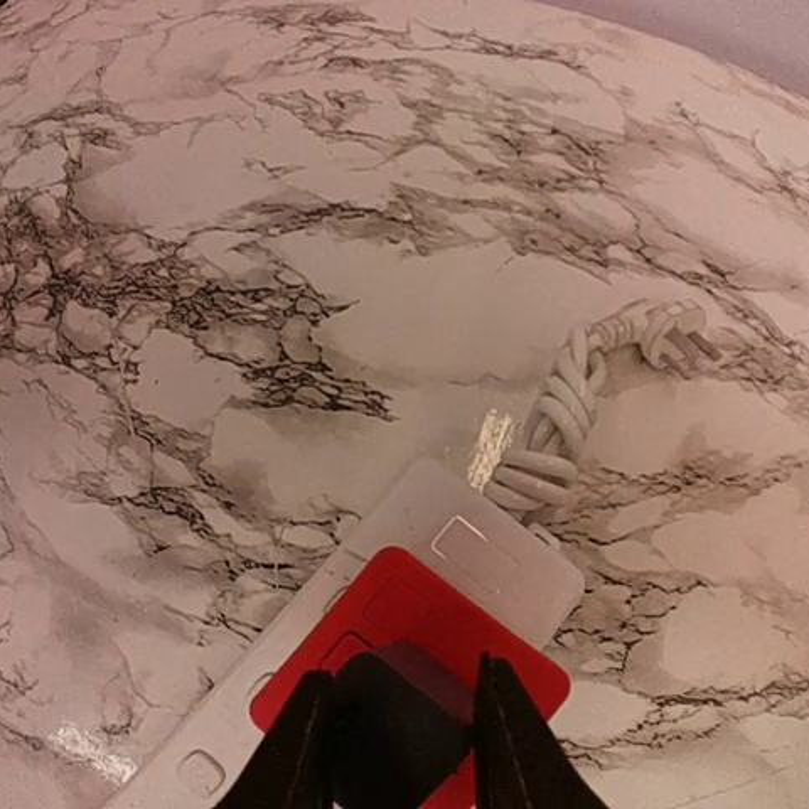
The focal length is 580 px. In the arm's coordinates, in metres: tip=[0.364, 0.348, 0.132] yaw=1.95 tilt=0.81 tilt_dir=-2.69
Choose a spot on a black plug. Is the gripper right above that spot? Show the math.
Black plug: at (403, 717)
Where the gripper would land: (395, 694)
Offset right in the image ≈ 0.001 m
Offset up in the image ≈ -0.004 m
Image right, in the arm's axes = (cos(yaw), sin(yaw)) = (cos(1.95), sin(1.95)) = (-0.370, 0.929)
Image up, in the arm's axes = (-sin(yaw), cos(yaw)) = (-0.929, -0.370)
Move = offset right * image right + offset up * image up = 0.001 * (-0.370, 0.929) + (-0.004) * (-0.929, -0.370) = (0.003, 0.002) m
Target = tip + move = (0.364, 0.348) + (0.003, 0.002) = (0.367, 0.350) m
Length of the move = sqrt(0.003^2 + 0.002^2) = 0.004 m
Lined up (within 0.02 m)? 0.004 < 0.02, so yes
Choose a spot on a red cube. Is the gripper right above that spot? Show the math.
Red cube: at (420, 616)
Where the gripper would land: (395, 694)
Offset right in the image ≈ 0.003 m
Offset up in the image ≈ 0.014 m
Image right, in the arm's axes = (cos(yaw), sin(yaw)) = (cos(1.95), sin(1.95)) = (-0.370, 0.929)
Image up, in the arm's axes = (-sin(yaw), cos(yaw)) = (-0.929, -0.370)
Move = offset right * image right + offset up * image up = 0.003 * (-0.370, 0.929) + 0.014 * (-0.929, -0.370) = (-0.014, -0.002) m
Target = tip + move = (0.364, 0.348) + (-0.014, -0.002) = (0.350, 0.346) m
Length of the move = sqrt((-0.014)^2 + (-0.002)^2) = 0.014 m
Lined up (within 0.02 m)? 0.014 < 0.02, so yes
